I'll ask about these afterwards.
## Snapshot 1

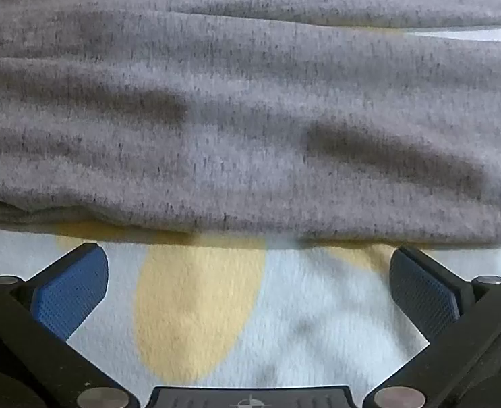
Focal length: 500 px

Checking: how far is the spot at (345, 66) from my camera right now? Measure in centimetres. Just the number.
36.3

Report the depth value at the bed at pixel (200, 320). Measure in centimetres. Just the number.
28.2

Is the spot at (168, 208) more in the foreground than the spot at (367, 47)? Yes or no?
yes

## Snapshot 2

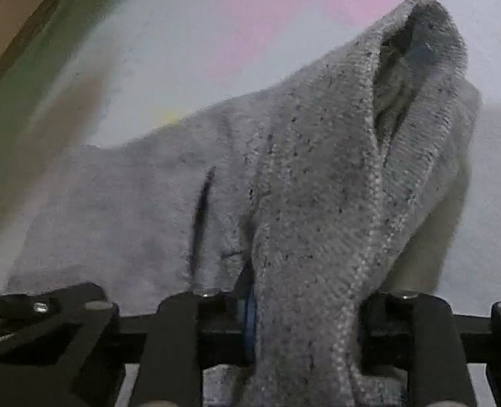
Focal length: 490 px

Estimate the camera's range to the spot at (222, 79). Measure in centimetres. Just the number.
37.2

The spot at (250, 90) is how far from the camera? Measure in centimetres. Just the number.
33.7

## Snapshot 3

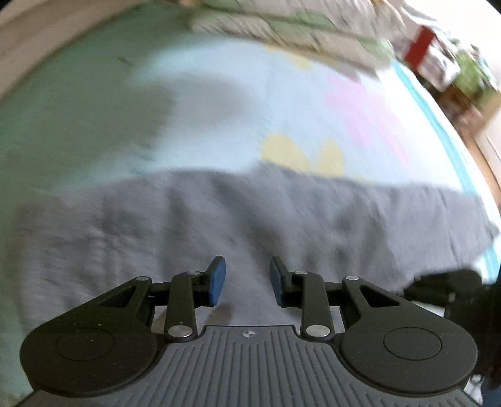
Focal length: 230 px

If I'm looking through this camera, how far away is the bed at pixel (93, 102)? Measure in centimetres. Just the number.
30.5

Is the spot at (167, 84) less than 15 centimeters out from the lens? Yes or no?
no

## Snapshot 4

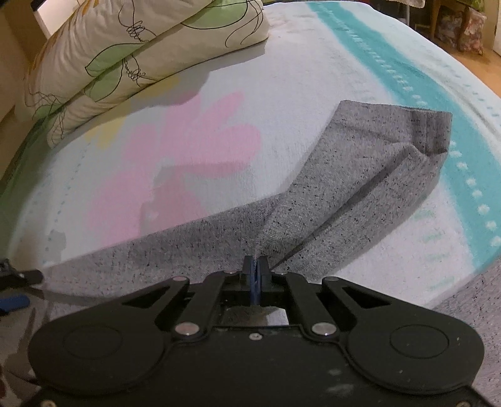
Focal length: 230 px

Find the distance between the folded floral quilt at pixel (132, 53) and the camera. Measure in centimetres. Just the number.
34.6

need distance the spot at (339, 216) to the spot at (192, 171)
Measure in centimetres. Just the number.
17.1

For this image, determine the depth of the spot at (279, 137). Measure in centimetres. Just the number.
25.8

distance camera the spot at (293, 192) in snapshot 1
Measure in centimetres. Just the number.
32.4

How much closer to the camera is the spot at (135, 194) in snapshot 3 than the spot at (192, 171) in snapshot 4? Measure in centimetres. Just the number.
3.8

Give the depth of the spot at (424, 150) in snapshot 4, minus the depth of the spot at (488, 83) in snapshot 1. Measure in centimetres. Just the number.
-18.6

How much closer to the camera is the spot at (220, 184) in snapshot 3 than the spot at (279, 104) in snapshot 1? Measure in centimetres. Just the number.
8.9

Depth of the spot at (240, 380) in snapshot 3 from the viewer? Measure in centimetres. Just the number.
4.7

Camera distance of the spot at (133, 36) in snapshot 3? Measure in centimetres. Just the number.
46.1

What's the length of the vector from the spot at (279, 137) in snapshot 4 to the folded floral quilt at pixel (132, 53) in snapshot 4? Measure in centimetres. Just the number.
37.4

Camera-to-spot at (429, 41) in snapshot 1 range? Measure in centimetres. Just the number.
36.3

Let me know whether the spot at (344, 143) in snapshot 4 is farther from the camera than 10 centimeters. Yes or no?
yes

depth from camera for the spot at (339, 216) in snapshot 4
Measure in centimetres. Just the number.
17.3

